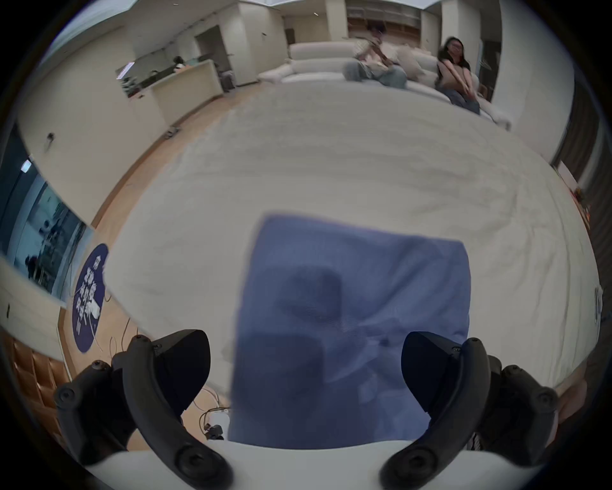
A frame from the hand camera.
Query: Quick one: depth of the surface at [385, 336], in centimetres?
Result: 16.2 centimetres.
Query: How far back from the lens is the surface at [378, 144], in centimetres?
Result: 30.6 centimetres.
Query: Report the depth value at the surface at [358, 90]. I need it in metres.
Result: 0.547 metres.
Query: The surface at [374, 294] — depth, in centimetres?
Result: 18.1 centimetres.
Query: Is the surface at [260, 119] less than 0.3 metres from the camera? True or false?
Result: False.
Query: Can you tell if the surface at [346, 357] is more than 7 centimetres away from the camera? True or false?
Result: True.
